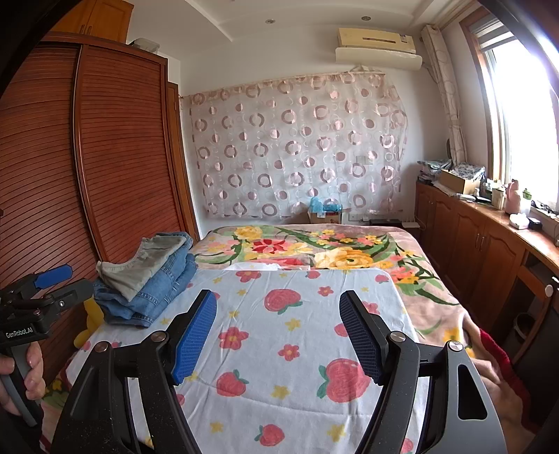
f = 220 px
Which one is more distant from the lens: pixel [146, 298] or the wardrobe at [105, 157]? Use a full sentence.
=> Comparing pixel [146, 298] with the wardrobe at [105, 157], the object at greater depth is the wardrobe at [105, 157].
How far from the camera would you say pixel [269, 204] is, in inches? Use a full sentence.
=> Along the camera's viewing axis, pixel [269, 204] is 87.7 in out.
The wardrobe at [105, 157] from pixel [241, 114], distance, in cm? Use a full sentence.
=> The segment joining the wardrobe at [105, 157] and pixel [241, 114] has a length of 150.5 cm.
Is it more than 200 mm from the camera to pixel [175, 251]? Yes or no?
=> Yes
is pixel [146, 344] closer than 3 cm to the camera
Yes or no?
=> No
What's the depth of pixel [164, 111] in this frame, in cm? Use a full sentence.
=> The distance between the lens and pixel [164, 111] is 110.7 cm.
